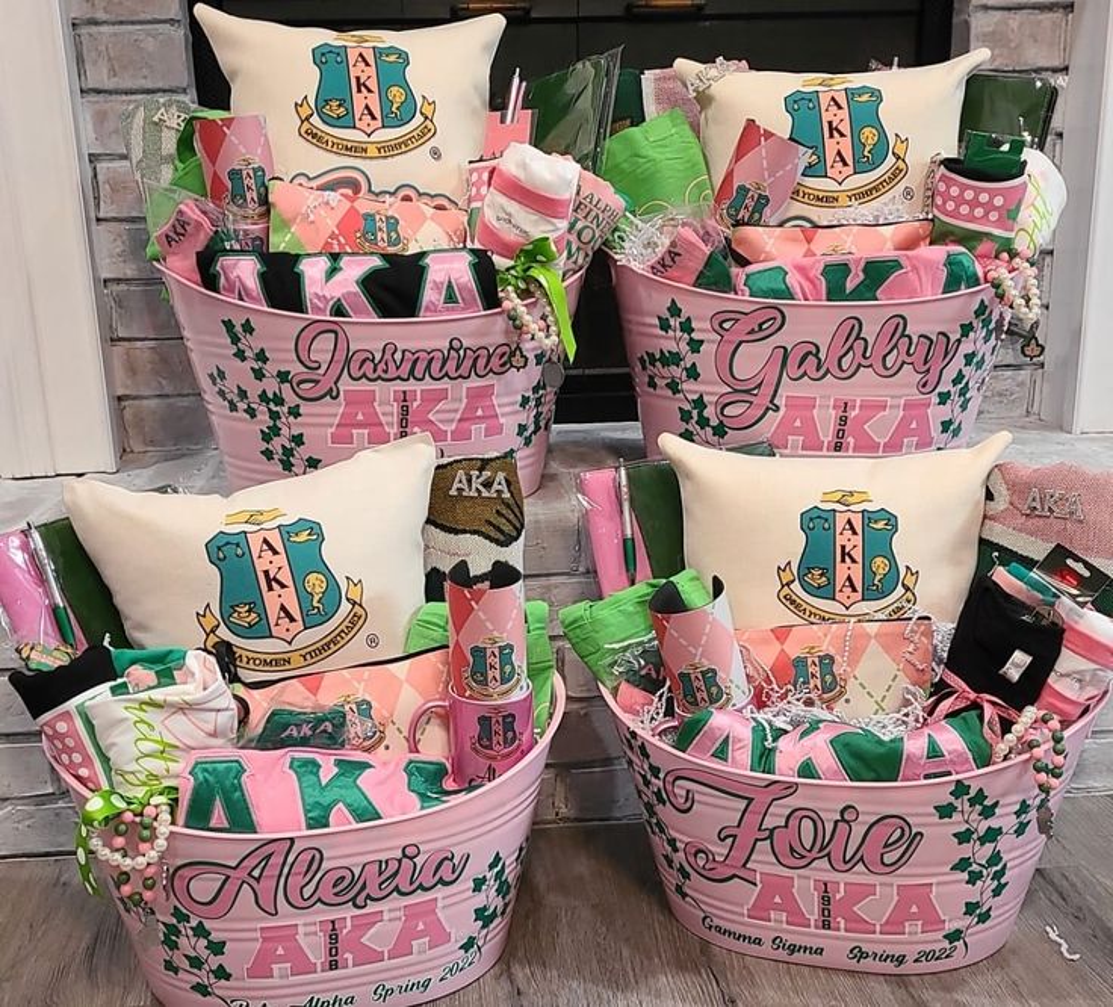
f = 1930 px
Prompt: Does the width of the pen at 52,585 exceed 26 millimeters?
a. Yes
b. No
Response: b. No

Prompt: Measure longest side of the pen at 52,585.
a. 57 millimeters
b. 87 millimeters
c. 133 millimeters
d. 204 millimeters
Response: c. 133 millimeters

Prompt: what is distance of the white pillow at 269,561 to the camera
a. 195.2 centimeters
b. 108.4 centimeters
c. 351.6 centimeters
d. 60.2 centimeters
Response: a. 195.2 centimeters

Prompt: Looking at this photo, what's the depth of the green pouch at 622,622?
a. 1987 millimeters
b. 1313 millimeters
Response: a. 1987 millimeters

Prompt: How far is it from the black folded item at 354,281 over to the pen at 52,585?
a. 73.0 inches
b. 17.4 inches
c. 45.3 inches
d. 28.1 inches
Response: b. 17.4 inches

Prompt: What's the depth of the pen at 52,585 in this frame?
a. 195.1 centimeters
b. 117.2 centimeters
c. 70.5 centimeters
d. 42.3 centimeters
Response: a. 195.1 centimeters

